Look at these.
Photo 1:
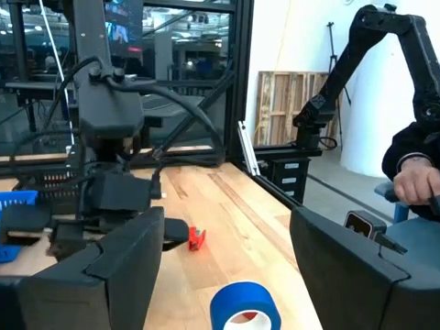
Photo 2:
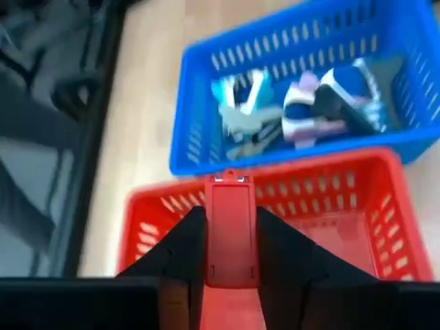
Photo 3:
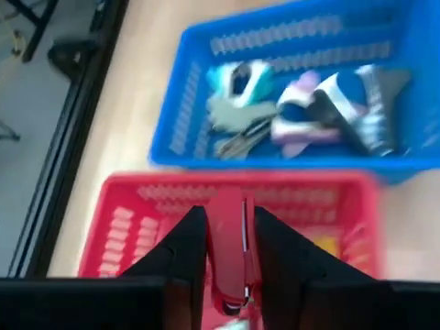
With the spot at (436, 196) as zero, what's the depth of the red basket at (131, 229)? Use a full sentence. With the spot at (436, 196) set to zero depth, the red basket at (131, 229) sits at 0.03 m.
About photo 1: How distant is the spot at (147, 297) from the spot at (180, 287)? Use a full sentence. The distance separating the spot at (180, 287) and the spot at (147, 297) is roughly 0.29 m.
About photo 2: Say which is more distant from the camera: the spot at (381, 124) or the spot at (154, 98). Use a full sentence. Of the spot at (381, 124) and the spot at (154, 98), the one farther from the camera is the spot at (154, 98).
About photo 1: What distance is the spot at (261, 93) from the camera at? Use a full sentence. In camera coordinates, the spot at (261, 93) has a depth of 3.54 m.
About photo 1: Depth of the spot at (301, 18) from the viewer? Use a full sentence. The spot at (301, 18) appears at a camera distance of 3.45 m.
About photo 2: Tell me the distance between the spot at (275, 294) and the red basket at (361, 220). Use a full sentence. From the spot at (275, 294) to the red basket at (361, 220) it is 0.13 m.
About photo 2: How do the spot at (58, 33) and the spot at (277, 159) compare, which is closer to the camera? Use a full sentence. Comparing the spot at (58, 33) with the spot at (277, 159), the nearer to the camera is the spot at (277, 159).
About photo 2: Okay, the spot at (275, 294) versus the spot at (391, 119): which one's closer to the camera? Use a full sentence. Comparing how far the spot at (275, 294) and the spot at (391, 119) are from the camera, the nearer is the spot at (275, 294).
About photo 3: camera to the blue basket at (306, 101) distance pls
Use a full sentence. The blue basket at (306, 101) lies at roughly 0.19 m from the camera.
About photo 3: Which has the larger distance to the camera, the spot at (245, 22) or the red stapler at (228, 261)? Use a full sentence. Of the spot at (245, 22) and the red stapler at (228, 261), the camera is farther from the spot at (245, 22).
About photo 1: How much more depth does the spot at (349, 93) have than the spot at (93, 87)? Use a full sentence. The depth of the spot at (349, 93) exceeds that of the spot at (93, 87) by 3.26 m.
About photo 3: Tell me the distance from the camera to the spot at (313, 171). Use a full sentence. Measured from the camera, the spot at (313, 171) is 0.14 m away.
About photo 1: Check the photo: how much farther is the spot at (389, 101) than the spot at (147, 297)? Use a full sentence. Behind the spot at (147, 297), at a greater camera distance, sits the spot at (389, 101), by 3.02 m.
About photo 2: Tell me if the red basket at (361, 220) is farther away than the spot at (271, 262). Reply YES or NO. YES.
